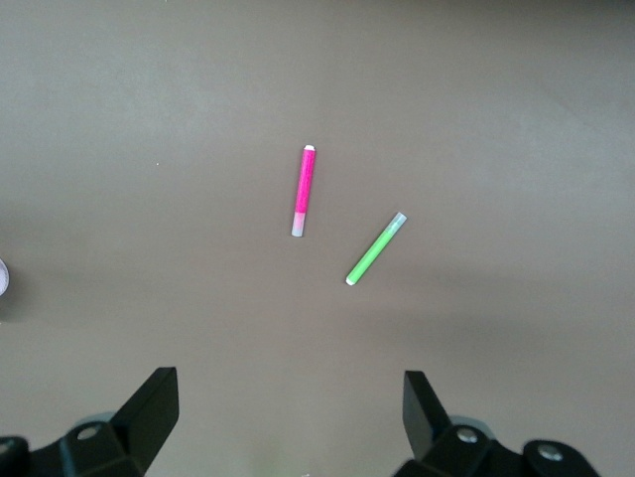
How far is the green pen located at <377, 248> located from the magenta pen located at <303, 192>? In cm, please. 13.8 centimeters
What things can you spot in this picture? Two markers, black gripper fingers, and part of a white object
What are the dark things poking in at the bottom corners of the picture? Black gripper fingers
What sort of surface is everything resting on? A plain greyish-beige surface
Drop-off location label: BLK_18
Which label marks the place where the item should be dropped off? The drop-off location is labelled BLK_18.
